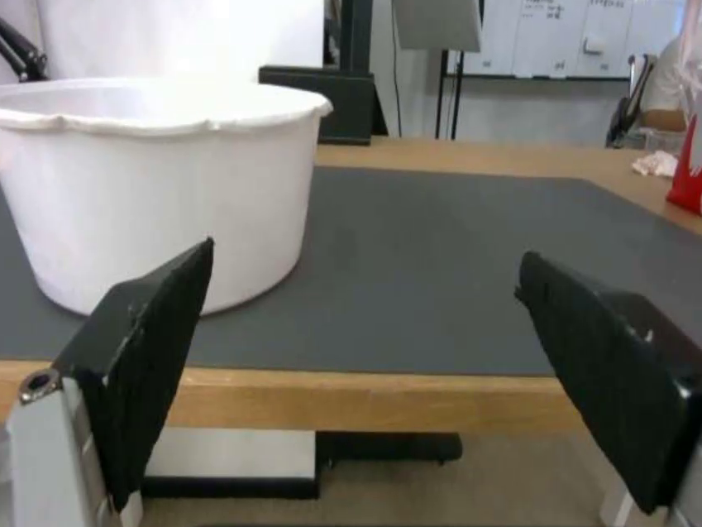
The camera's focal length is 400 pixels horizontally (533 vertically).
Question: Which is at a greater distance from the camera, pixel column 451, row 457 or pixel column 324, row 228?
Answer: pixel column 451, row 457

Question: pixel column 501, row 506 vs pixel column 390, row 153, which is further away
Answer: pixel column 501, row 506

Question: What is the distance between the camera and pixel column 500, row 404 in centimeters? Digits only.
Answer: 23.4

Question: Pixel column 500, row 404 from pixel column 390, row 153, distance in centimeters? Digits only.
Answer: 49.5

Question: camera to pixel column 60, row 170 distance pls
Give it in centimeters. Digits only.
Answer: 20.1

